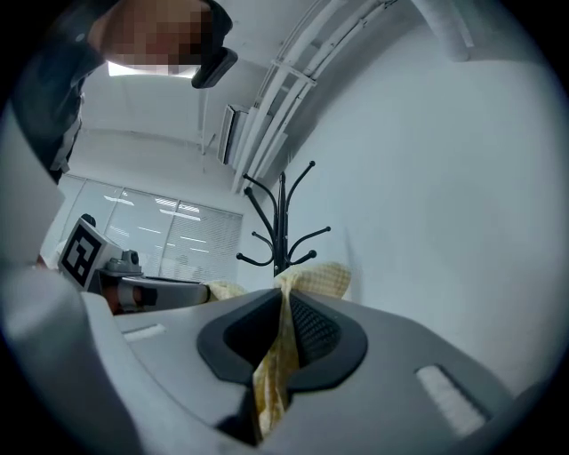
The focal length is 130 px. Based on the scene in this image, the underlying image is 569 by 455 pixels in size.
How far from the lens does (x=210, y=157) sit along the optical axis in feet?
8.00

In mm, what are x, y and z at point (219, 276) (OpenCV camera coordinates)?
(-1064, 818, 1817)

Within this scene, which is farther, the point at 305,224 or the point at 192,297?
the point at 305,224

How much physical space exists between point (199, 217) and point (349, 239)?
7.569 feet

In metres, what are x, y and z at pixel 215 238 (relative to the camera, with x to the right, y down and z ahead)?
(-1.208, 0.254, 2.026)

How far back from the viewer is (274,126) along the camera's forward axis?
130.1 cm

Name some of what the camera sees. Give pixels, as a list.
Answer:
- coat stand [279, 222]
- fabric [276, 364]

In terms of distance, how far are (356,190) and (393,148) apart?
27.9cm

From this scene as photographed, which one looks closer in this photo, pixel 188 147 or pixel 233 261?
pixel 233 261

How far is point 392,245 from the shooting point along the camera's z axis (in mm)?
435

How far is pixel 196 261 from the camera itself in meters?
1.74

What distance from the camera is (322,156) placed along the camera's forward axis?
1.02m

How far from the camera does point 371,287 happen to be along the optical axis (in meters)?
0.47

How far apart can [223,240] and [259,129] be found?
5.659 feet

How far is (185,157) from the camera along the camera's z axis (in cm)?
223.1

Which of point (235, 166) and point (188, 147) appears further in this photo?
point (188, 147)

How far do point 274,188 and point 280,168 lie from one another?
1.091ft

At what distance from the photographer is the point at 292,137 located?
182.1cm
